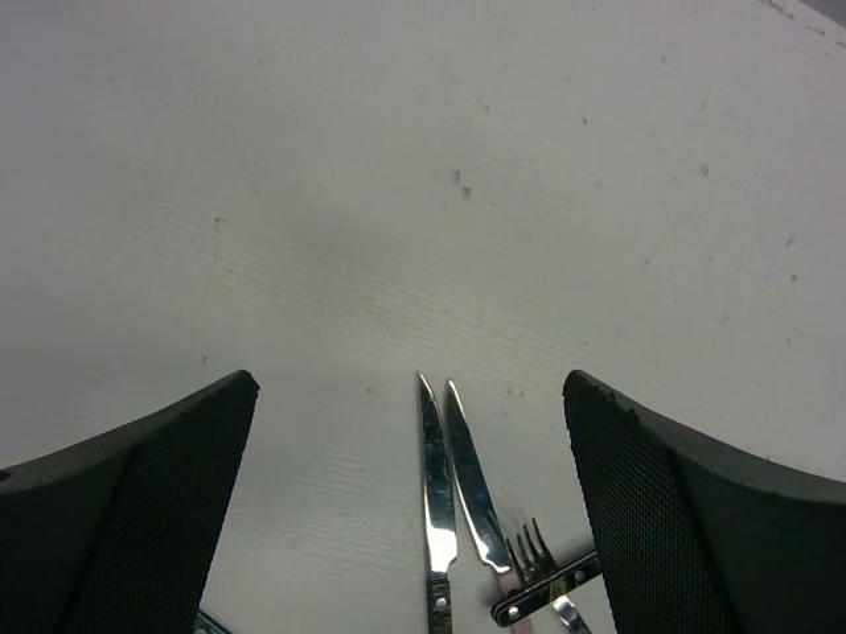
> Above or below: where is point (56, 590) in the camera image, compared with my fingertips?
Below.
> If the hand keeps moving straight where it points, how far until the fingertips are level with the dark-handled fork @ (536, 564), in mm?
About 17 mm.
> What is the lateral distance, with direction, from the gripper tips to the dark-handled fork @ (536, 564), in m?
0.072 m right.
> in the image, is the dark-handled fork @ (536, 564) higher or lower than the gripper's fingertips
Lower.
